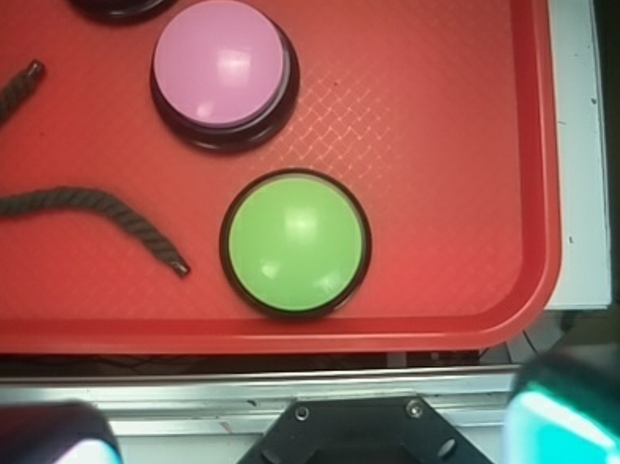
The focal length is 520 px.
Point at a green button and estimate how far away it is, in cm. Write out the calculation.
Pixel: (294, 243)
Edges: (221, 243), (368, 243)
Size in the image = 368 - 221 = 147 px
Physical size ≈ 7.8 cm
Distance from the camera = focal length * physical size / size in the image = 520 * 7.8 / 147 = 27.6 cm
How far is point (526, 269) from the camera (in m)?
0.306
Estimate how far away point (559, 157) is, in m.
0.314
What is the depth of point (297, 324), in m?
0.299
